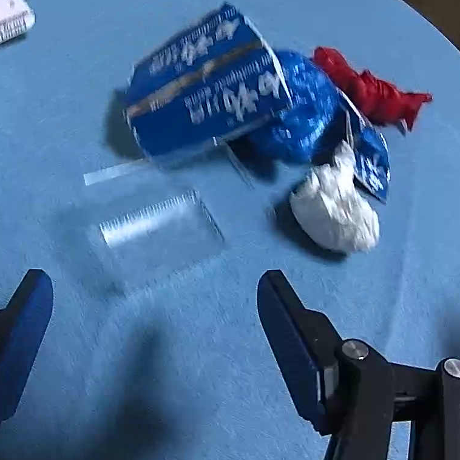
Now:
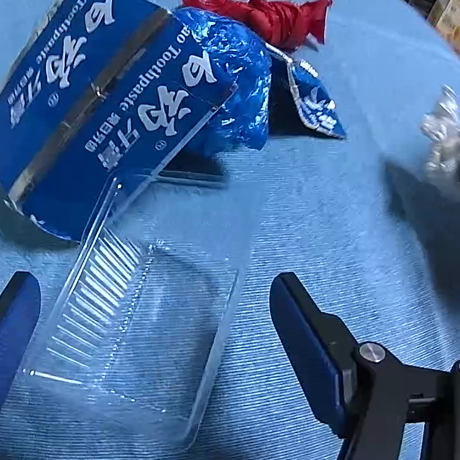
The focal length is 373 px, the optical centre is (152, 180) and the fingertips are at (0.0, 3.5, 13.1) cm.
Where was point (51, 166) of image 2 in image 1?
[161, 105]
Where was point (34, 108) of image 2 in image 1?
[166, 69]
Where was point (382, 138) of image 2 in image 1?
[417, 218]
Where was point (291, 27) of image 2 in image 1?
[382, 102]
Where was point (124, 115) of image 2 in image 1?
[214, 91]
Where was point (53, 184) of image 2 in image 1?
[157, 117]
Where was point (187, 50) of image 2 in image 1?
[266, 68]
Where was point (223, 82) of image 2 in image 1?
[282, 100]
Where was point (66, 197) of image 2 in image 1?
[161, 128]
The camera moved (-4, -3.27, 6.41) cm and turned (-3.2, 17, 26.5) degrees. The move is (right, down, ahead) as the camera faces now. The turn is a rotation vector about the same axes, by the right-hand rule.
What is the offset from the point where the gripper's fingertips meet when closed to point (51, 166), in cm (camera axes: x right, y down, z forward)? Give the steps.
Match in image 1: (161, 105)
Lens distortion: small
Without the rotation = (161, 105) rotated by (3.2, -17, -26.5) degrees = (9, 110)
Shift in y = 110 - 166 = -56 px
Pixels from centre = 110 - 180 = -70 px
Depth = (focal length · move down - pixels from centre · move ahead) / shift = (373 · (-3.27) - (-70) · 6.41) / (-56) = (-1219.71 - (-448.7)) / (-56) = -771.01 / (-56) = 13.8 cm
Right of the camera = (x - centre x) · depth / focal length = (51 - 152) · 13.8 / 373 = -3.7 cm
Down from the camera = (y - centre y) · depth / focal length = (166 - 180) · 13.8 / 373 = -0.5 cm
From the fingertips = (right, down, depth) - fingertips = (-3.7, -0.5, 13.8) - (0.0, 3.5, 13.1) = (-3.7, -4.0, 0.7) cm
Would the fingertips close on that exact spot? no
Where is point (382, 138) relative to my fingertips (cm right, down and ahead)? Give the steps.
Match in image 1: (417, 218)
Lens distortion: too large to triangulate
Depth by eye ≈ 22.3 cm
Right of the camera ≈ 16.0 cm
Down from the camera ≈ -3.0 cm
From the fingertips = (right, down, depth) - fingertips = (16.0, -3.0, 22.3) - (0.0, 3.5, 13.1) = (16.0, -6.5, 9.2) cm
Would the fingertips close on that exact spot? no
